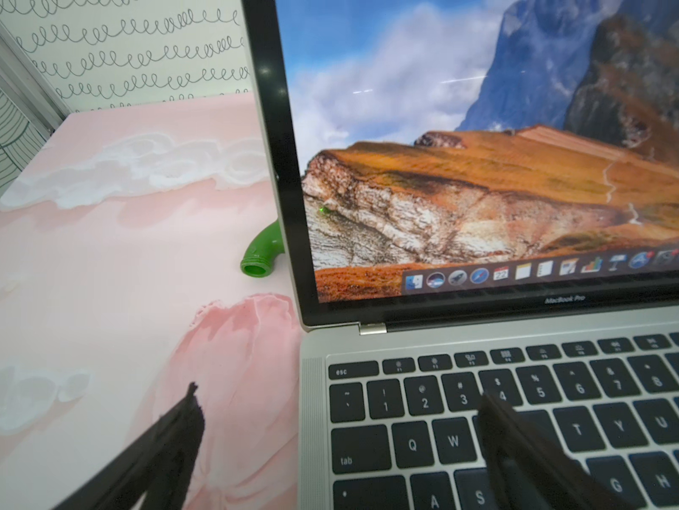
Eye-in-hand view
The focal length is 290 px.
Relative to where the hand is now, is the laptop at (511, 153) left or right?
Right.

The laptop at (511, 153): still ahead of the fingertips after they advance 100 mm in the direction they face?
No.

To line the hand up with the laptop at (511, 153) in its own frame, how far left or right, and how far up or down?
70 mm right and 68 mm up.

